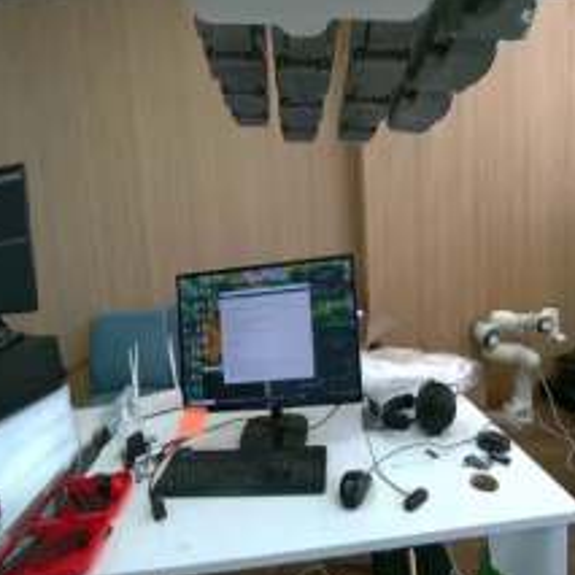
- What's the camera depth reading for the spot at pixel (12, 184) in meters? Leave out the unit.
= 1.0
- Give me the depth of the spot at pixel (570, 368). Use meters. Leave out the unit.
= 2.7
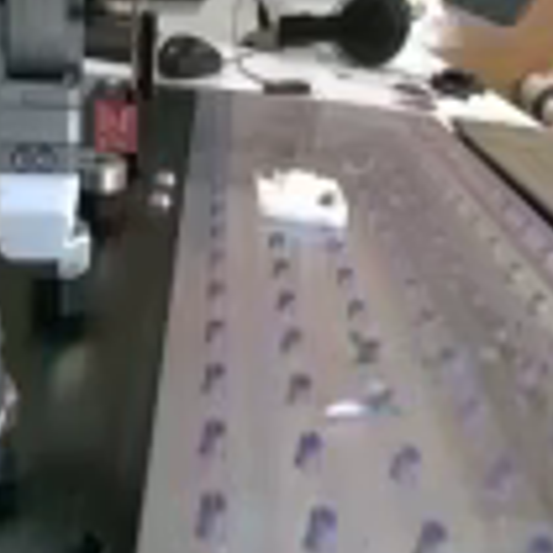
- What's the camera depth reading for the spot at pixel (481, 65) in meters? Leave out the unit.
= 2.8
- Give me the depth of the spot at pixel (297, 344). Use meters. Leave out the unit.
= 0.2
